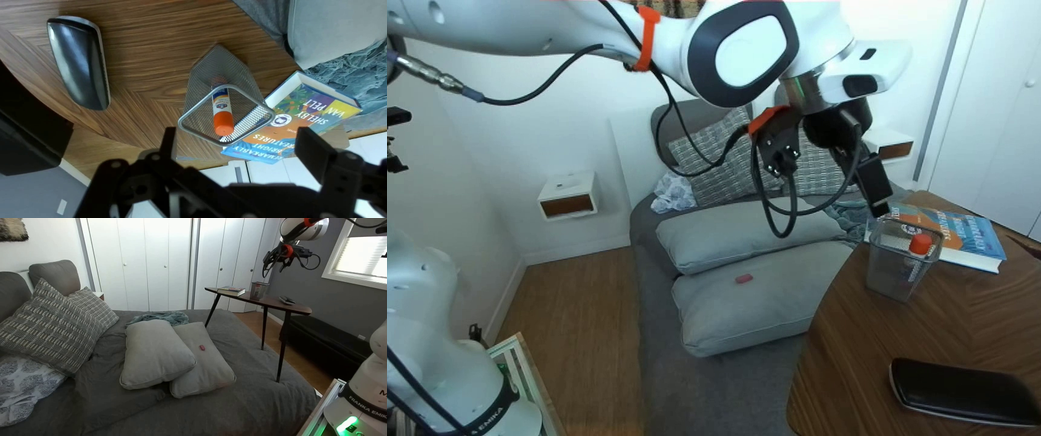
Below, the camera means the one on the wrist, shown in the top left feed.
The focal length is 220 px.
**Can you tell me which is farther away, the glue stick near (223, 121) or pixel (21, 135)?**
Pixel (21, 135)

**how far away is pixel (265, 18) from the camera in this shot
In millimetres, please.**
Approx. 804 millimetres

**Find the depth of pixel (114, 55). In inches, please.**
Approx. 13.0 inches

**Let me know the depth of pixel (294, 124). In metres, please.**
Approx. 0.414 metres

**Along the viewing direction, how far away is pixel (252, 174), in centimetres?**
Approx. 228.4 centimetres

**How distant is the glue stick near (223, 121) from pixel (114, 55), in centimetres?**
Approx. 18.7 centimetres

